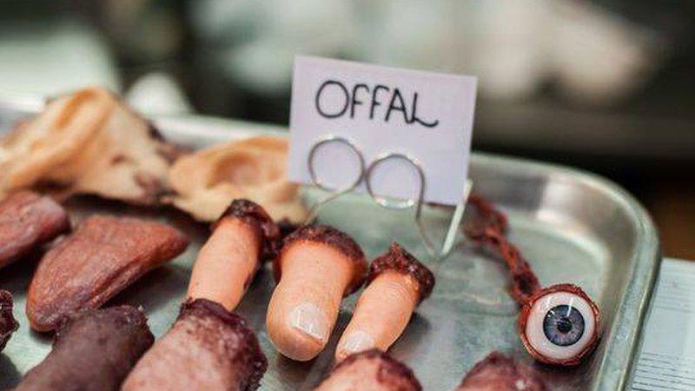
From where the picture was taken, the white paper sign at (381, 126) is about 21.0 inches away.
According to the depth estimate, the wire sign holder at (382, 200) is 22.2 inches from the camera.
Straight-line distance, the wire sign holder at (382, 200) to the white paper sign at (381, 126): 1.6 inches.
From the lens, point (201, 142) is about 24.6 inches away.
